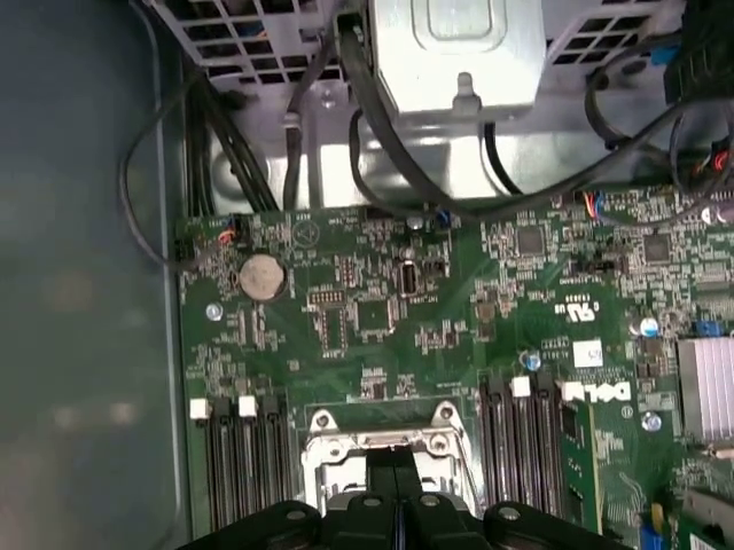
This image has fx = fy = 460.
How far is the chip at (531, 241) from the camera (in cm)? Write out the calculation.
Actual size ≈ 1.3 cm
Edge pixels: (531, 226), (531, 254)
Size in the image = 254 - 226 = 28 px
Depth = focal length × actual size / size in the image = 460 × 1.3 / 28 = 21.4 cm
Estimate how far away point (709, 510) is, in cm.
17.1
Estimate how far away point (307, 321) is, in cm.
20.8
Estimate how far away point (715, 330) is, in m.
0.198
